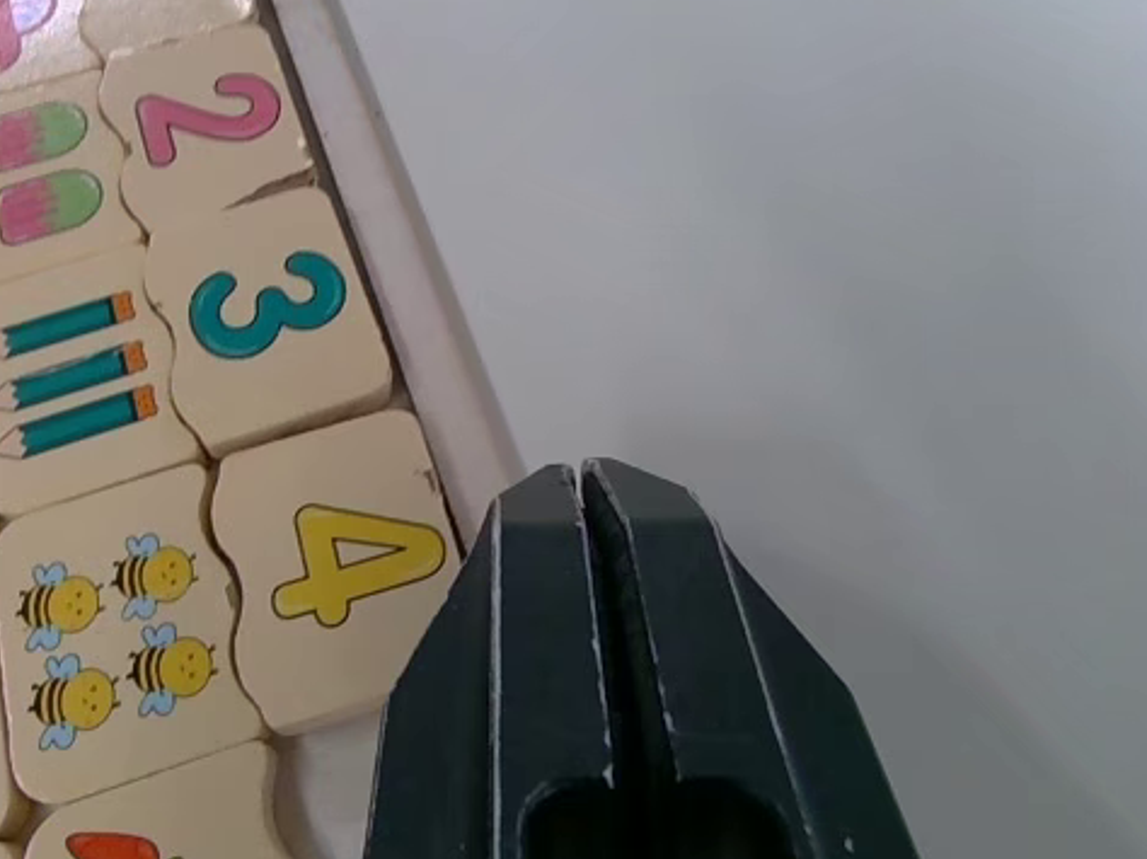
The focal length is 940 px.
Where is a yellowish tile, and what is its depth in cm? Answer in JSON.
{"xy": [327, 519], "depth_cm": 11.4}
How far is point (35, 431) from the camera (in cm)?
12.0
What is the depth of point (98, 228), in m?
0.13
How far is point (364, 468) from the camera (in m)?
0.12
